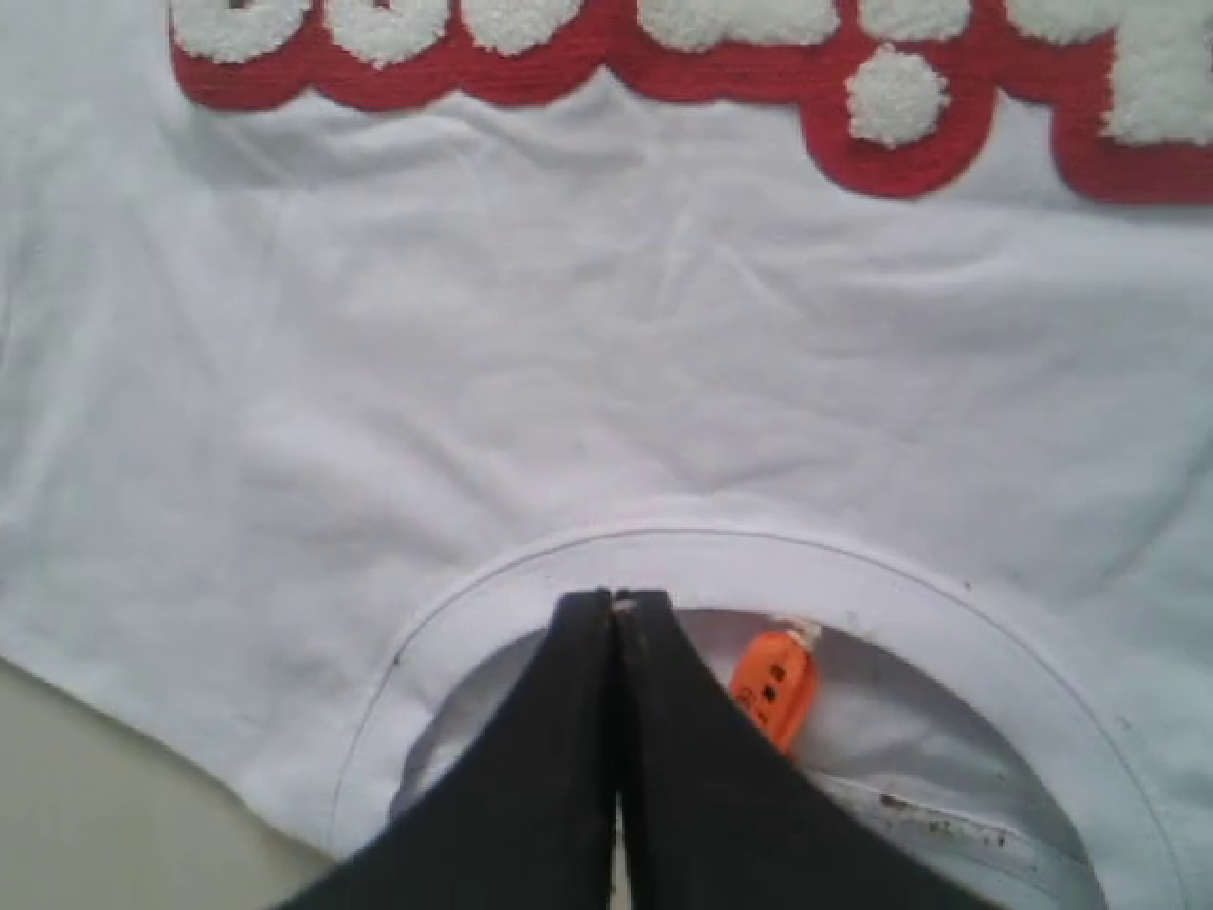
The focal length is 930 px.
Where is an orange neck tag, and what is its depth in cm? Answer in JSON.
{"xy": [772, 687], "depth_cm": 19.6}
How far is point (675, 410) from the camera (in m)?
0.219
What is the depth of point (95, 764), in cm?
27.7
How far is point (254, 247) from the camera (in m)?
0.242
